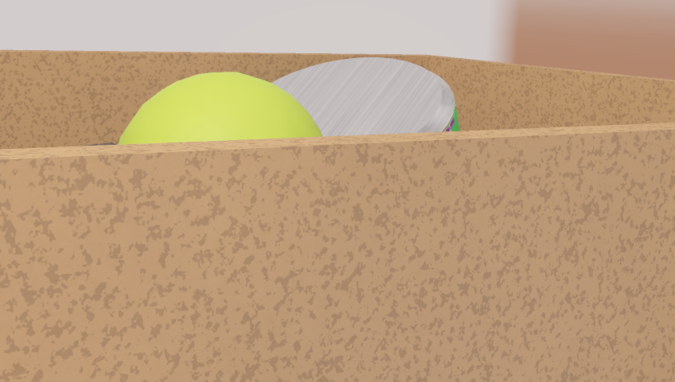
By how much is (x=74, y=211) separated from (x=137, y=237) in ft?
0.04

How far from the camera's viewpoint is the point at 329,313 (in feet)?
0.71

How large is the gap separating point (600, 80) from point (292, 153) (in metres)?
0.29

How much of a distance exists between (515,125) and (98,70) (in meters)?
0.17

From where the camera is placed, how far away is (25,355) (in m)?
0.18

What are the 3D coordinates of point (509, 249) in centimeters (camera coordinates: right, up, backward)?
(3.4, -1.1, -24.3)

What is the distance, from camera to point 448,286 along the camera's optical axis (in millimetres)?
234

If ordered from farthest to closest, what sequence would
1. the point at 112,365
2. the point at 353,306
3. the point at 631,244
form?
the point at 631,244, the point at 353,306, the point at 112,365

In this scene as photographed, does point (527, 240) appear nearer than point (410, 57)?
Yes

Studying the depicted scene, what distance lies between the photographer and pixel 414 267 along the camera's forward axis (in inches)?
8.98

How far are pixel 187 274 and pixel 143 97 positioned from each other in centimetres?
28.1

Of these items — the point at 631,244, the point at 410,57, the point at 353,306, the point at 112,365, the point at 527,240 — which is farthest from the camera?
the point at 410,57

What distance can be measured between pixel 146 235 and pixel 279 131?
0.435ft

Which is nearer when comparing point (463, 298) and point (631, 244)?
point (463, 298)

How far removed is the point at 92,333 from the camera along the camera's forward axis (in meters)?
0.19

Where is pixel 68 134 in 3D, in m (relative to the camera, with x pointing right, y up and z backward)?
(-0.098, 0.021, -0.454)

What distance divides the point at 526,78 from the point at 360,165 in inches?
11.80

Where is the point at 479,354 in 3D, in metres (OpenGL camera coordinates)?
(0.028, -0.032, -0.242)

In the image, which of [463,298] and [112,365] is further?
[463,298]

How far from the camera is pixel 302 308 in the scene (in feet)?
0.70

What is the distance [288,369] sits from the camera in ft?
0.70

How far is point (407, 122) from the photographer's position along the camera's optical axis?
42.7cm

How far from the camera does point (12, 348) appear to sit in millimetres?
182
